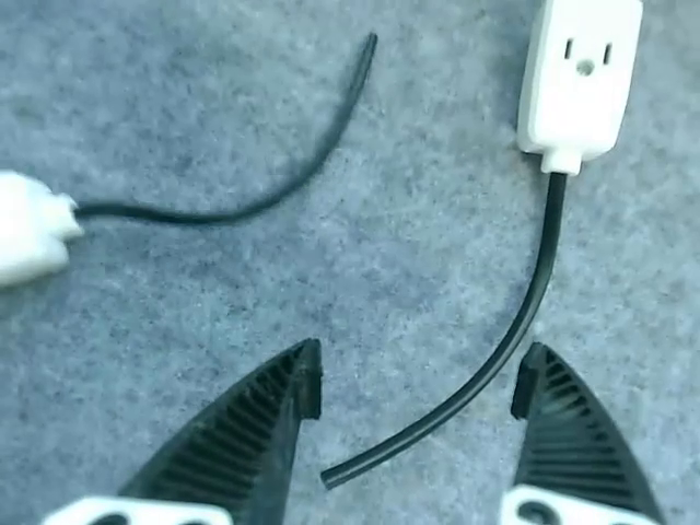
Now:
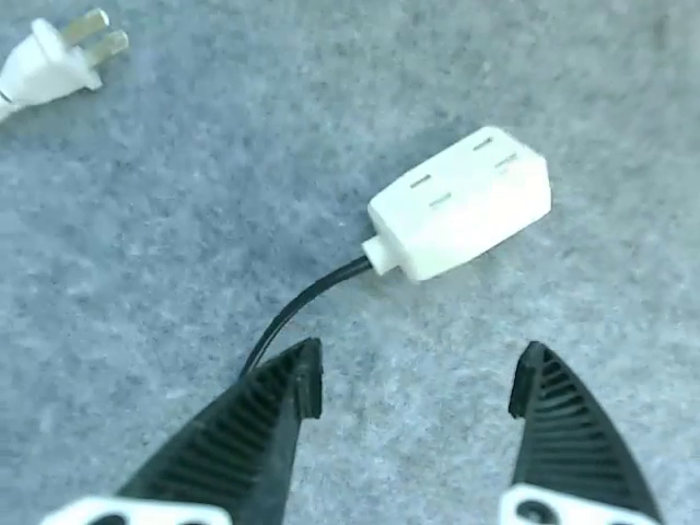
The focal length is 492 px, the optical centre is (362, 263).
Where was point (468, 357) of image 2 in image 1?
[402, 117]
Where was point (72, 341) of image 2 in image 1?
[11, 157]
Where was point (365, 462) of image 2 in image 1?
[318, 229]
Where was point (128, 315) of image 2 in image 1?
[63, 124]
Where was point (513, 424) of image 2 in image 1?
[458, 173]
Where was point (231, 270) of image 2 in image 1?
[158, 70]
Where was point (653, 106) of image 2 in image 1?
out of view
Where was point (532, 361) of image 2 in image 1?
on the gripper
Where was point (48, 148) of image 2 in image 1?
out of view
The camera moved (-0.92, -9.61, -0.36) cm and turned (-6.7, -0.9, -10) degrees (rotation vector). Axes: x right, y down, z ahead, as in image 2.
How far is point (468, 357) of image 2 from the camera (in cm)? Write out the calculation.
In image 1: (402, 117)
Lens distortion: small
Without the rotation = (402, 117) rotated by (6.7, 0.9, 10) degrees = (443, 62)
Parallax in y = 62 - 357 = -295 px
Pixels from centre = 62 - 263 = -201 px
Depth = (focal length × move down - pixels from centre × move ahead) / parallax = (492 × (-9.61) - (-201) × (-0.36)) / (-295) = (-4728.12 - 72.36) / (-295) = -4800.48 / (-295) = 16.3 cm
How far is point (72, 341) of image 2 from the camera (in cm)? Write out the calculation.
In image 1: (11, 157)
Lens distortion: small
Without the rotation = (11, 157) rotated by (6.7, 0.9, 10) degrees = (38, 35)
Parallax in y = 35 - 341 = -306 px
Pixels from centre = 35 - 263 = -228 px
Depth = (focal length × move down - pixels from centre × move ahead) / parallax = (492 × (-9.61) - (-228) × (-0.36)) / (-306) = (-4728.12 - 82.08) / (-306) = -4810.2 / (-306) = 15.7 cm
